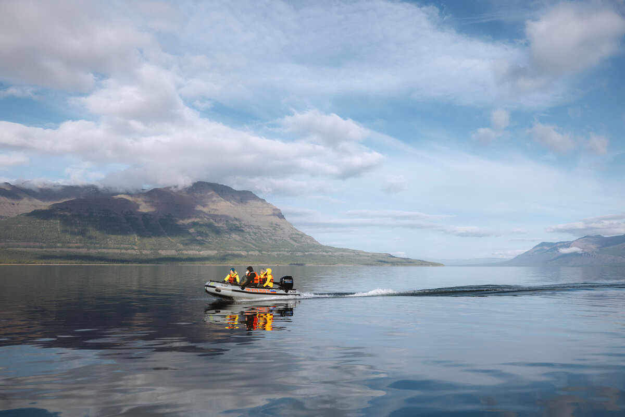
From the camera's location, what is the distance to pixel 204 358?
62.4 ft

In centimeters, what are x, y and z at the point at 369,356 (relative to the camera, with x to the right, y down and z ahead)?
(272, 713, 1948)

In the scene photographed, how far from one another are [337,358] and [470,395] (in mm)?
6840

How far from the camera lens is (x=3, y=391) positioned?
1385 centimetres

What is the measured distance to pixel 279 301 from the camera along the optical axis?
49.9 meters

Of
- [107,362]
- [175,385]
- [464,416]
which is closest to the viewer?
[464,416]

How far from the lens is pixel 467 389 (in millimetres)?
14305

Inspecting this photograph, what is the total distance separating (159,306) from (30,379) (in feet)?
89.8

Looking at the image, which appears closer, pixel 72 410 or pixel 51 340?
pixel 72 410

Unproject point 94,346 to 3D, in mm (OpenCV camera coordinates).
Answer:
(-11681, 7393, 21641)

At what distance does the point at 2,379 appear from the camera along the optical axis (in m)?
15.2

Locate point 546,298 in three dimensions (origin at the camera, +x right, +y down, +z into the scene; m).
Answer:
(31.00, 11.92, 53.72)

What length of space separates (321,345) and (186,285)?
62347 mm

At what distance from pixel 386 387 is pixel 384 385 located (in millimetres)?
139

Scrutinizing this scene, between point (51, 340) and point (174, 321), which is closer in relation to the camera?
point (51, 340)

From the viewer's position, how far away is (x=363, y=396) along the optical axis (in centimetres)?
1346

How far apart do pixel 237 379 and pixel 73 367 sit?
7.56 metres

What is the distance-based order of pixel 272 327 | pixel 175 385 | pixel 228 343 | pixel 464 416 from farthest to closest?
pixel 272 327, pixel 228 343, pixel 175 385, pixel 464 416

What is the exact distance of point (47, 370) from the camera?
16.5m

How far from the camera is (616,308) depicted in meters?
41.3

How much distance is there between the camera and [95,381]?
15.0 m

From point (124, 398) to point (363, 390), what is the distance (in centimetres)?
792

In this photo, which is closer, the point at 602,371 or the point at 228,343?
the point at 602,371
